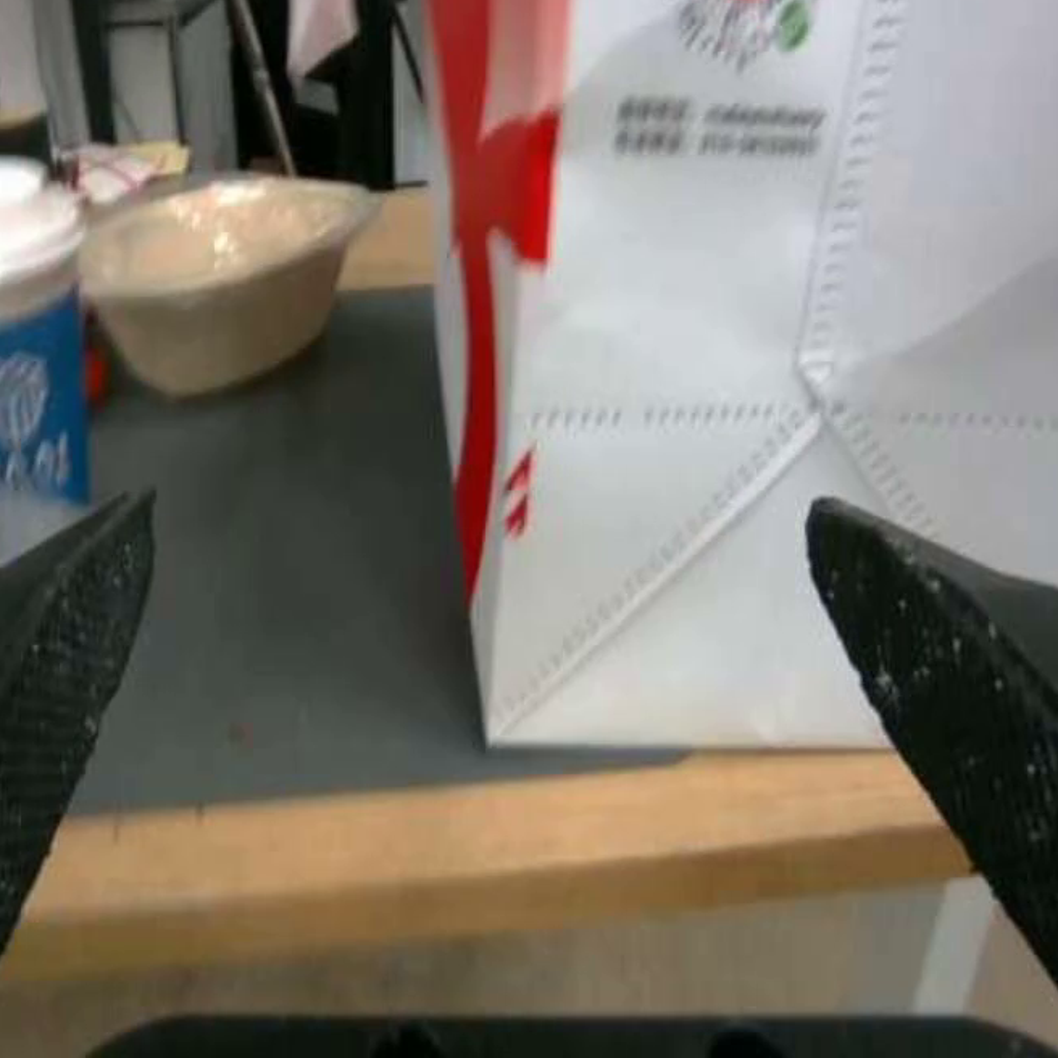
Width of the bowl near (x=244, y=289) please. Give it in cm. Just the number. 14.7
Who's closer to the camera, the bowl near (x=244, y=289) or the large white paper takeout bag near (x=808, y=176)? large white paper takeout bag
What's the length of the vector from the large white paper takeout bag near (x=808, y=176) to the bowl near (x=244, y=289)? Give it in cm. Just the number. 31.6
